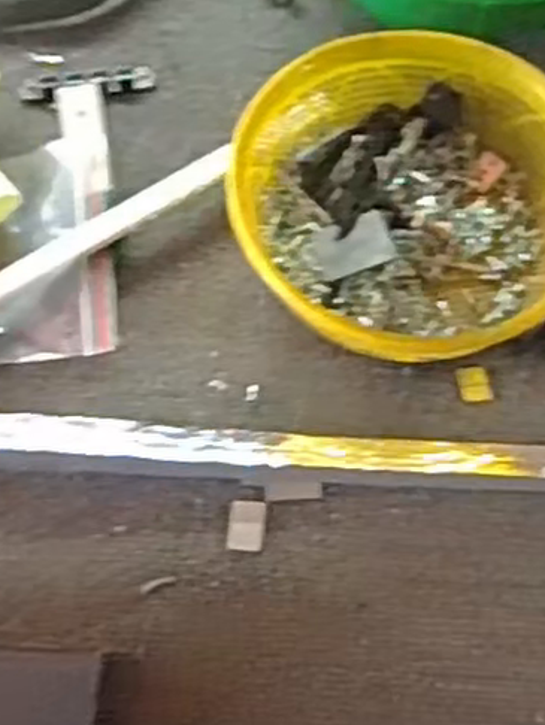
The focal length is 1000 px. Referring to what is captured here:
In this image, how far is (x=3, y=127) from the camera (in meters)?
0.621

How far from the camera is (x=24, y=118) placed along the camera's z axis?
626mm

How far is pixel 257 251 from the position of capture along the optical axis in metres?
0.513

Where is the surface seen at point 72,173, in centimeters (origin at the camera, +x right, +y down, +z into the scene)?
(-11.7, -10.9, 59.9)

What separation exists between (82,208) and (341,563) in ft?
0.832

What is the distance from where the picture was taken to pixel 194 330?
1.839ft

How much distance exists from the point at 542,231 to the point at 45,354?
286mm

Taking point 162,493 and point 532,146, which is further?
point 532,146

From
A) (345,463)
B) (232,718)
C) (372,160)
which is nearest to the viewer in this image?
(232,718)

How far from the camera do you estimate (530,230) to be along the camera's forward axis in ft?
1.881

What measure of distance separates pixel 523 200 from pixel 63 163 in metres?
0.268

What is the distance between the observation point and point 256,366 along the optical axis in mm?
550

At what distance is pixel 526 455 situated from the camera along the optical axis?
52.2 centimetres

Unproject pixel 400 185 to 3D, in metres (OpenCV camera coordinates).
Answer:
(0.072, -0.097, 0.568)

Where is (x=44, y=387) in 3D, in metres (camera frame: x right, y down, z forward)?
(-0.123, 0.014, 0.542)

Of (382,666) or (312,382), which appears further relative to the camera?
(312,382)

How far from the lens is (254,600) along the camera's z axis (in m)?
0.493

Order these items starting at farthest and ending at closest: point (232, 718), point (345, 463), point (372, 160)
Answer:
1. point (372, 160)
2. point (345, 463)
3. point (232, 718)

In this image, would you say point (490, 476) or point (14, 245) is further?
point (14, 245)

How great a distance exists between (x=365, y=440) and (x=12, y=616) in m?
0.199

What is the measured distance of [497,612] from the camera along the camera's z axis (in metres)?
0.488

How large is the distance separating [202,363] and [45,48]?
251 mm

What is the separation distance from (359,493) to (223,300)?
13.8 centimetres
